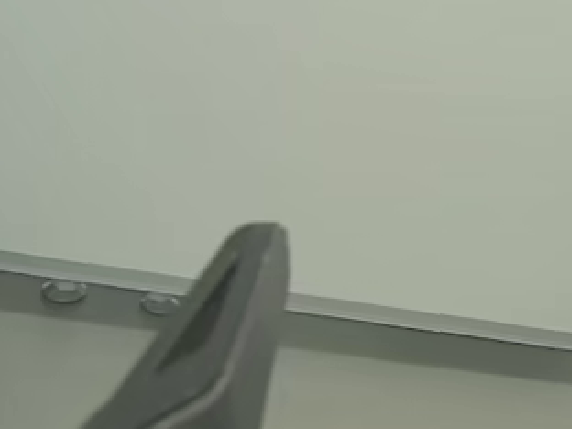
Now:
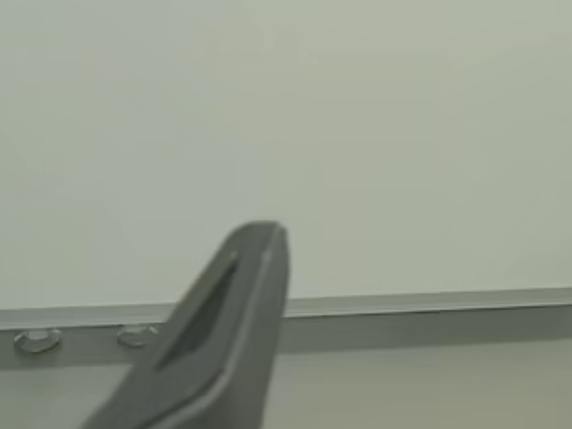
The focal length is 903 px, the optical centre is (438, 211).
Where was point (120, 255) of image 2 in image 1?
[163, 226]
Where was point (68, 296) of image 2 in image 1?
[106, 256]
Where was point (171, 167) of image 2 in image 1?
[230, 152]
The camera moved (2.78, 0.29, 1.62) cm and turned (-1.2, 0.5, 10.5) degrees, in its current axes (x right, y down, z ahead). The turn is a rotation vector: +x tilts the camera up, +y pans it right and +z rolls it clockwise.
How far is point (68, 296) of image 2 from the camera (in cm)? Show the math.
Match in image 1: (106, 256)
Lens distortion: small
With the camera's turn undone = (106, 256) rotated by (1.2, -0.5, -10.5) degrees = (110, 298)
Disparity in x = 110 - 68 = 42 px
Pixels from centre = 110 - 438 = -328 px
Depth = (focal length * move right - pixels from centre * move ahead) / disparity = (903 * 2.78 - (-328) * 1.62) / 42 = (2510.34 - (-531.36)) / 42 = 3041.7 / 42 = 72.4 cm
